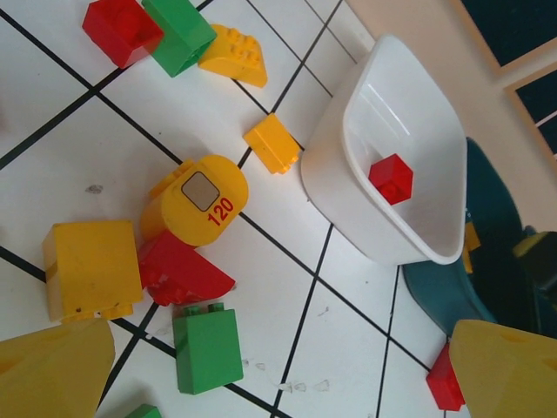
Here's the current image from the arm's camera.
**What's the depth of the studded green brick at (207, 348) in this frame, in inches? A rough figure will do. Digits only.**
7

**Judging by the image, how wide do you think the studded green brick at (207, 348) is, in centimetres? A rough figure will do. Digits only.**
3

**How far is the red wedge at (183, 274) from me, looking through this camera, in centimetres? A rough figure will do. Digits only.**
17

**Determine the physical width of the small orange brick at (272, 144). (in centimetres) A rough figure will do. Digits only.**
4

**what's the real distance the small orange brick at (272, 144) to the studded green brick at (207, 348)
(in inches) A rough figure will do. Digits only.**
6

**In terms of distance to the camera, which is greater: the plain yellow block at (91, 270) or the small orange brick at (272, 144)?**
small orange brick

